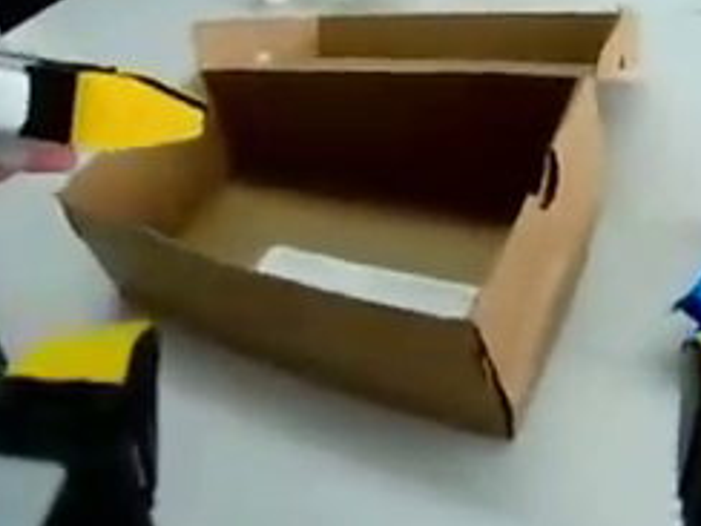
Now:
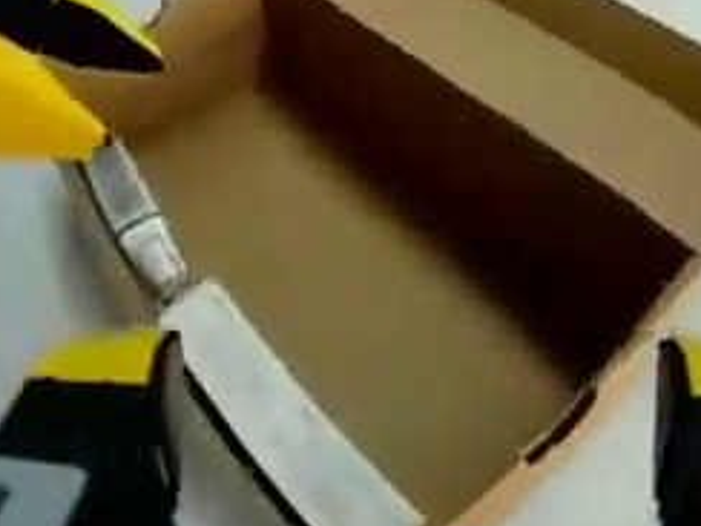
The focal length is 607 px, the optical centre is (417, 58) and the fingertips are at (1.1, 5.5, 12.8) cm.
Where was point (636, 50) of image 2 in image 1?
[497, 38]
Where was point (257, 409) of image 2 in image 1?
[336, 281]
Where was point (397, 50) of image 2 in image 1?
[335, 74]
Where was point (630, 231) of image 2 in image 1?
[531, 91]
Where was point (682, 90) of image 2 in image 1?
[540, 46]
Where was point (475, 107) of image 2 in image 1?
[401, 79]
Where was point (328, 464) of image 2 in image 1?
[400, 285]
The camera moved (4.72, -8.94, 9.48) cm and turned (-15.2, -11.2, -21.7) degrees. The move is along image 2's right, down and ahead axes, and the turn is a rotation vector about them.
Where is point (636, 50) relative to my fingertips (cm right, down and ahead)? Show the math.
In image 1: (497, 38)
Lens distortion: small
Without the rotation = (497, 38) rotated by (15.2, 11.2, 21.7) degrees = (660, -72)
Parallax in y = -72 - 50 = -122 px
Pixels from centre = -72 - 58 = -130 px
Depth = (focal length * move down - pixels from centre * move ahead) / parallax = (607 * (-8.94) - (-130) * 9.48) / (-122) = (-5426.58 - (-1232.4)) / (-122) = -4194.18 / (-122) = 34.4 cm
Right of the camera: about 12.9 cm
Down from the camera: about -0.5 cm
Offset = (right, down, depth) - fingertips = (12.9, -0.5, 34.4) - (1.1, 5.5, 12.8) = (11.8, -6.0, 21.6) cm
Would the fingertips close on that exact spot? no
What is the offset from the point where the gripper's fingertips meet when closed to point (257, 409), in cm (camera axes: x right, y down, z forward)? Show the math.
In image 1: (336, 281)
Lens distortion: too large to triangulate
Estimated depth: about 16.5 cm
Right of the camera: about -5.1 cm
Down from the camera: about 11.2 cm
Offset = (right, down, depth) - fingertips = (-5.1, 11.2, 16.5) - (1.1, 5.5, 12.8) = (-6.2, 5.7, 3.7) cm
Would the fingertips close on that exact spot? no
